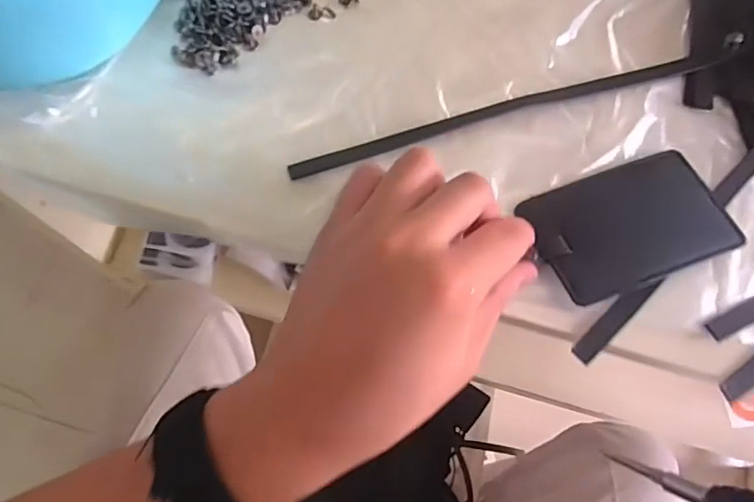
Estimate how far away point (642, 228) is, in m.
0.26
